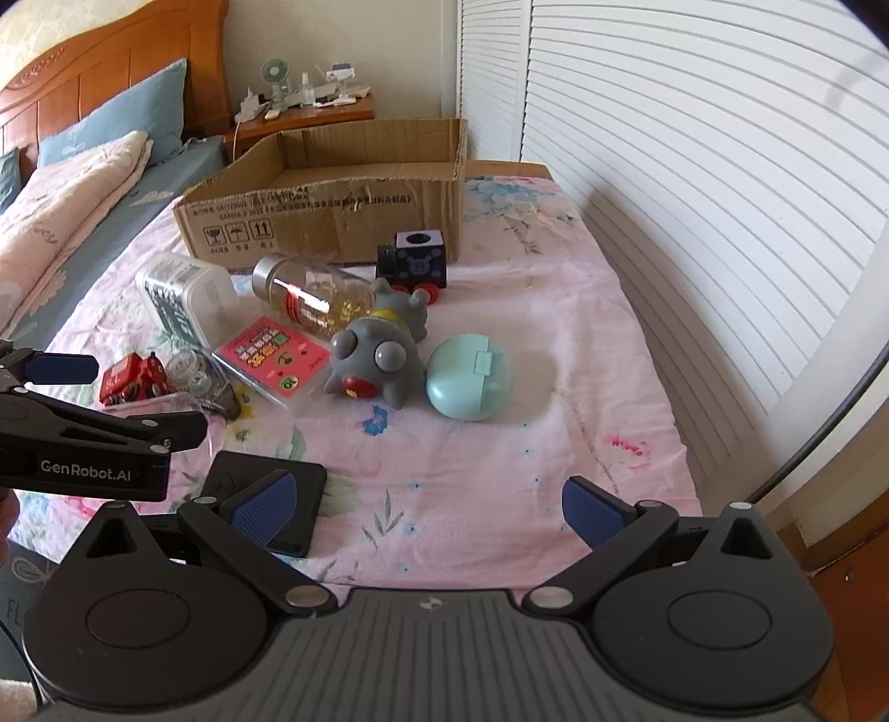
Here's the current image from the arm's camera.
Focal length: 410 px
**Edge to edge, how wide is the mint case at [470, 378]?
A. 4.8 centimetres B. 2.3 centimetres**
A

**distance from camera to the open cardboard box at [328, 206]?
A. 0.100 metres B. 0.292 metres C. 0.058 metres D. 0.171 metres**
B

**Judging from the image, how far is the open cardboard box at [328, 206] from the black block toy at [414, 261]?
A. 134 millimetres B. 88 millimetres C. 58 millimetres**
B

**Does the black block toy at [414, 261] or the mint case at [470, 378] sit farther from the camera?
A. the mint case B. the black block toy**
B

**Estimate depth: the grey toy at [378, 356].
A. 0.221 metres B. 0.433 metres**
A

